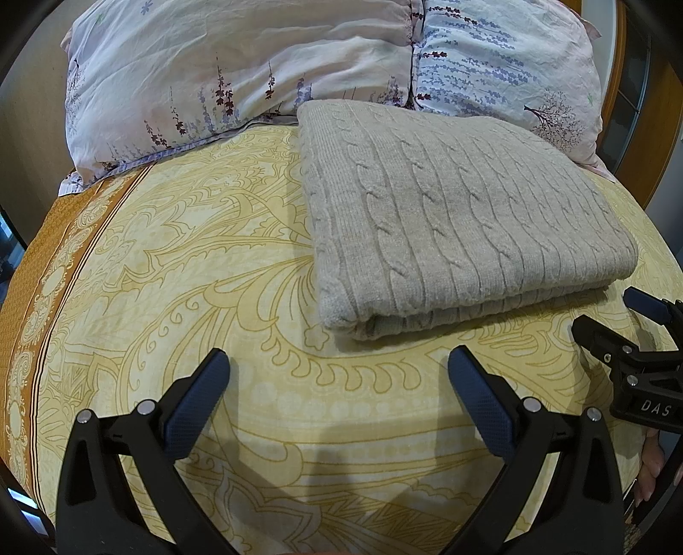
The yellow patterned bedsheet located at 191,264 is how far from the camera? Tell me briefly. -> The camera sees the yellow patterned bedsheet located at 191,264 at a depth of 14.7 cm.
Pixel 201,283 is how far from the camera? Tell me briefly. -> The camera sees pixel 201,283 at a depth of 13.7 cm.
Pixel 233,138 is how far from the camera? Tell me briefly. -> The camera sees pixel 233,138 at a depth of 26.1 cm.
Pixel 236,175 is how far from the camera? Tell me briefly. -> The camera sees pixel 236,175 at a depth of 20.4 cm.
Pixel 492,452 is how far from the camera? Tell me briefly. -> The camera sees pixel 492,452 at a depth of 5.8 cm.
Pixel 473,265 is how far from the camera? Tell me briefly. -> The camera sees pixel 473,265 at a depth of 10.3 cm.
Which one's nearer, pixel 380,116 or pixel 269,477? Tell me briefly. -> Looking at pixel 380,116 and pixel 269,477, what sits nearer the lens is pixel 269,477.
